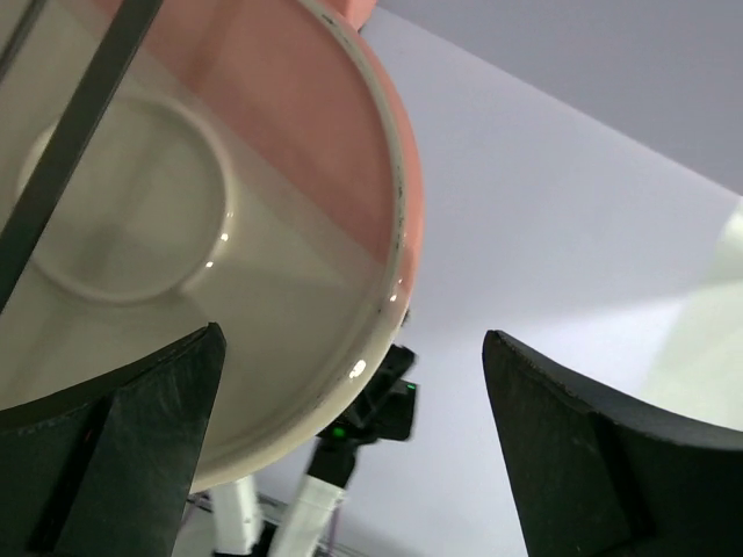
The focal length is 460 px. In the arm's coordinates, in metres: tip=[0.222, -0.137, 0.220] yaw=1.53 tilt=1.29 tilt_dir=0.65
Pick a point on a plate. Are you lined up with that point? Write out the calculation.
Plate: at (244, 194)
Going straight down, the gripper lands at: (89, 214)
Gap right in the image ≈ 0.028 m
Gap up in the image ≈ 0.004 m
Image right, in the arm's axes = (cos(yaw), sin(yaw)) = (cos(1.53), sin(1.53)) = (0.041, 0.999)
Image up, in the arm's axes = (-sin(yaw), cos(yaw)) = (-0.999, 0.041)
Move = gap right × image right + gap up × image up = 0.028 × (0.041, 0.999) + 0.004 × (-0.999, 0.041) = (-0.003, 0.028) m
New position = tip + move = (0.222, -0.137) + (-0.003, 0.028) = (0.219, -0.109) m
Distance to move = √((-0.003)² + 0.028²) = 0.028 m
Lined up (within 0.02 m)? 0.028 ≥ 0.02, so no
